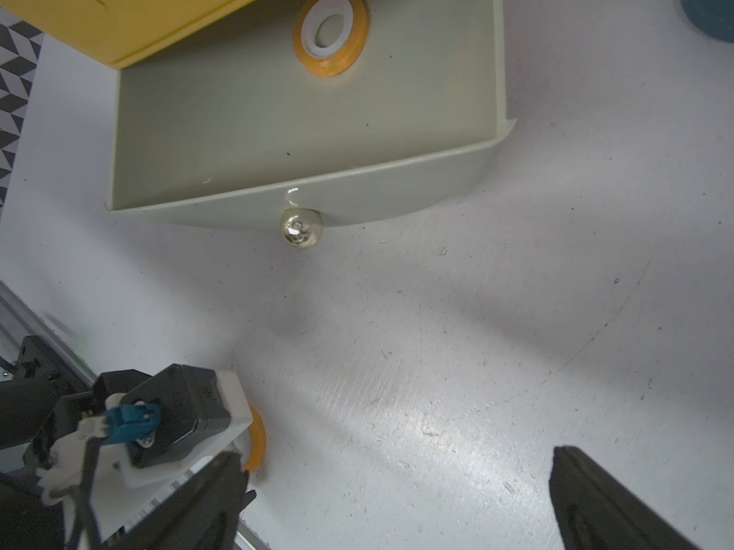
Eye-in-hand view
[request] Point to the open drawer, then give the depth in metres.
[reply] (243, 131), 0.24 meters
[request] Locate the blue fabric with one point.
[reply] not in this picture
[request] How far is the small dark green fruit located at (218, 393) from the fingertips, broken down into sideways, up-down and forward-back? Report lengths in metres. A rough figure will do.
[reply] no small dark green fruit visible
